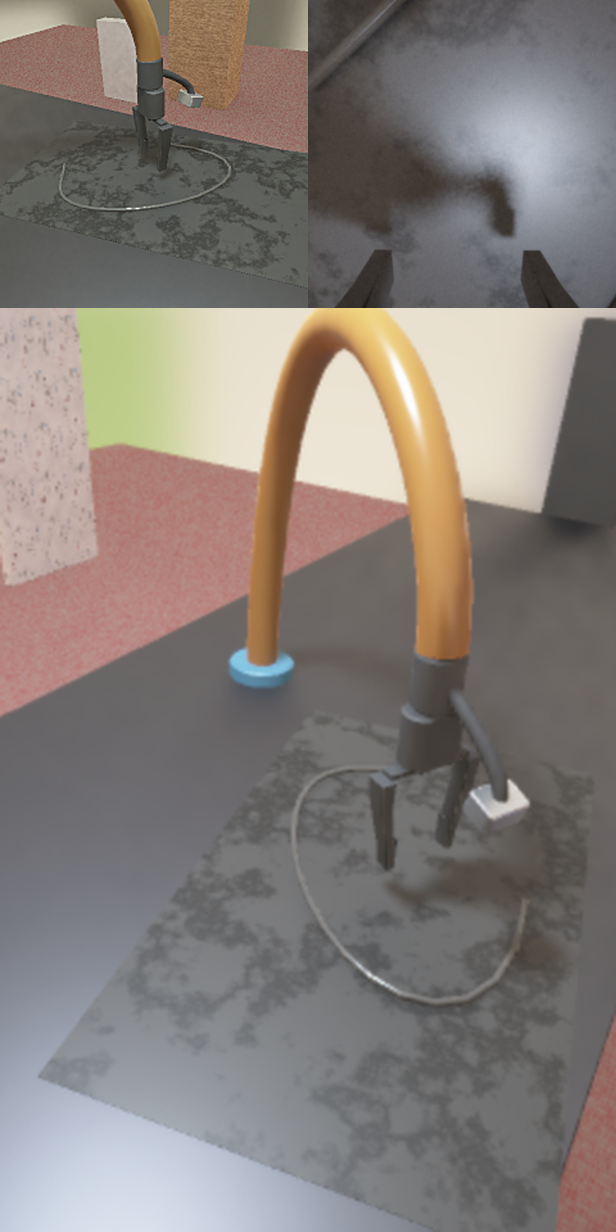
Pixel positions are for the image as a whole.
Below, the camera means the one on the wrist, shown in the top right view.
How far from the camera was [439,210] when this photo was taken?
0.471 feet

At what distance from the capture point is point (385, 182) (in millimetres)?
139

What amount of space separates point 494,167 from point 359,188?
7.7 centimetres

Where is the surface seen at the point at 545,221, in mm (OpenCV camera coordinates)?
(48, 39, 145)

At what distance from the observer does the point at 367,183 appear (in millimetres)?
140

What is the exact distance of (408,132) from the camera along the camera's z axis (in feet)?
0.43

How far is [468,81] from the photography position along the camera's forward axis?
0.12 m

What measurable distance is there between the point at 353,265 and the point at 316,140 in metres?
0.08

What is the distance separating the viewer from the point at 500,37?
11.9 centimetres

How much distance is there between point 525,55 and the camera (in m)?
0.12

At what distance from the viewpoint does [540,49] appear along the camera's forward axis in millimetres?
120

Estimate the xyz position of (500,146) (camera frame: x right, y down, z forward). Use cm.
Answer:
(2.0, -0.4, 13.3)

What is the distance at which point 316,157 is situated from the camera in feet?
0.45

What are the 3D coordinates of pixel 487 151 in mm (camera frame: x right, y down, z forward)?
(13, -1, 134)
